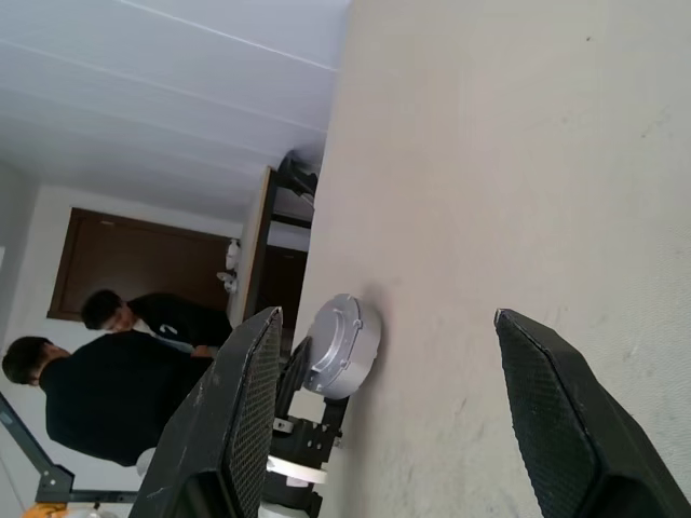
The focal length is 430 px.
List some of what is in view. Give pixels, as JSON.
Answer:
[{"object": "dark wooden door", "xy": [139, 264]}]

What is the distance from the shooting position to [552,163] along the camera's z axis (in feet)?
0.66

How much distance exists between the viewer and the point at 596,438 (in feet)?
0.22

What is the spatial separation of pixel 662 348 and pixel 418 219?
201mm

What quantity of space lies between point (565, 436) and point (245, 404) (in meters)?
0.06

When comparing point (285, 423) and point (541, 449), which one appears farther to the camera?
point (285, 423)

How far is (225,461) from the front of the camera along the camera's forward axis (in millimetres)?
63

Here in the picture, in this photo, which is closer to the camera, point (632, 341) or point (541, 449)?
point (541, 449)

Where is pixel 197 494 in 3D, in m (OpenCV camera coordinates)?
(-0.021, 0.034, 0.061)

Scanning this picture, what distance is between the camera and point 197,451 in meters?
0.06

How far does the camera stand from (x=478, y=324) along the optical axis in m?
0.24

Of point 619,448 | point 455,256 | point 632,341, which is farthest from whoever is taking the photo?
point 455,256

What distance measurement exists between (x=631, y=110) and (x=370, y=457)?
0.914ft

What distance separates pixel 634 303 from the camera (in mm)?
153

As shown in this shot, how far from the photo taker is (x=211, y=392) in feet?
0.24

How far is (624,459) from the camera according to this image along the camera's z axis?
0.06 metres

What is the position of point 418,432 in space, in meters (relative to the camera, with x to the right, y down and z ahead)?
(0.049, 0.111, 0.272)

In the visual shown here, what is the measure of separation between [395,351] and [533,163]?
0.558 ft
